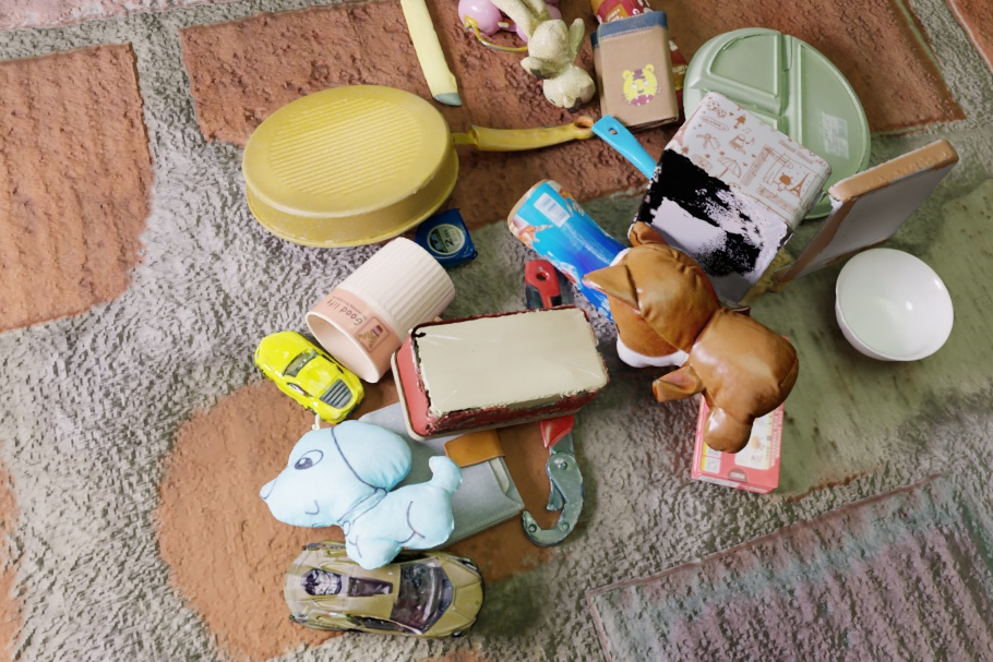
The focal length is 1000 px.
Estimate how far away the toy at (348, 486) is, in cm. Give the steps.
Endpoints: (291, 450), (449, 537)
Real size ~ 14.6 cm
Size in pixels = sqrt((449 - 291)**2 + (537 - 450)**2) = 180 px
Distance = focal length * real size / size in pixels = 1000 * 14.6 / 180 = 81.1 cm
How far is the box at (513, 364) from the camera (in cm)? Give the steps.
Endpoints: (397, 386), (601, 355)
Real size ~ 17.5 cm
Size in pixels = sqrt((601 - 397)**2 + (386 - 355)**2) = 206 px
Distance = focal length * real size / size in pixels = 1000 * 17.5 / 206 = 85.0 cm
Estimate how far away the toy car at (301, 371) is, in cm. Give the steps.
Endpoints: (261, 339), (354, 409)
Real size ~ 10.2 cm
Size in pixels = sqrt((354 - 261)**2 + (409 - 339)**2) = 116 px
Distance = focal length * real size / size in pixels = 1000 * 10.2 / 116 = 87.9 cm
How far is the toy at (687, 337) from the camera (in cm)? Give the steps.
Endpoints: (605, 267), (768, 413)
Real size ~ 19.1 cm
Size in pixels = sqrt((768 - 605)**2 + (413 - 267)**2) = 219 px
Distance = focal length * real size / size in pixels = 1000 * 19.1 / 219 = 87.2 cm
